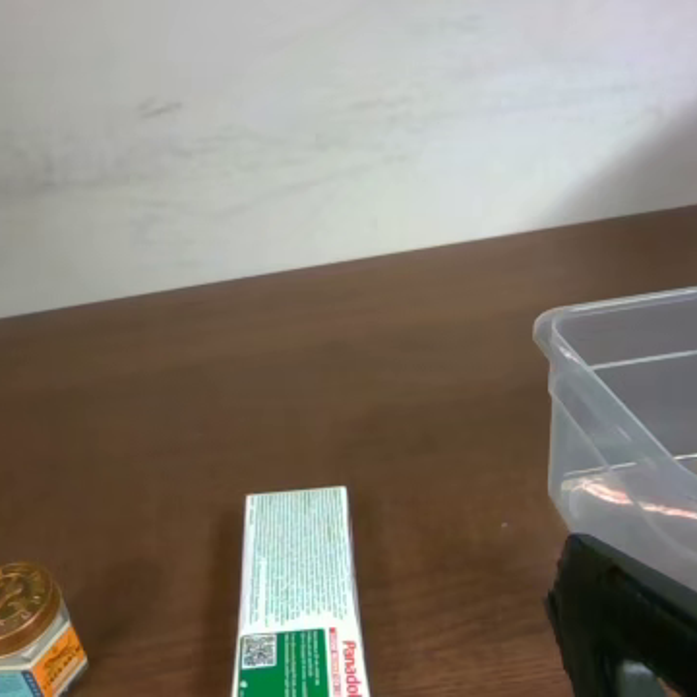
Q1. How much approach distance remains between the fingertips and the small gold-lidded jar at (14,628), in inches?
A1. 3.8 in

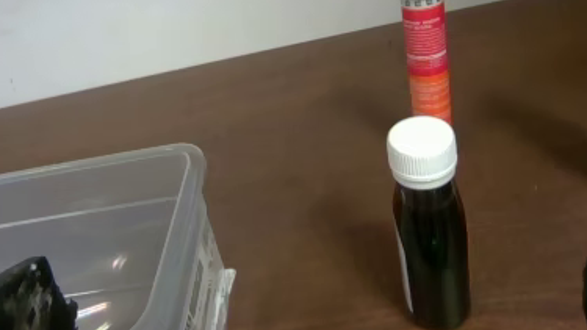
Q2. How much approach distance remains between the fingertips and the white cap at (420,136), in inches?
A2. 4.8 in

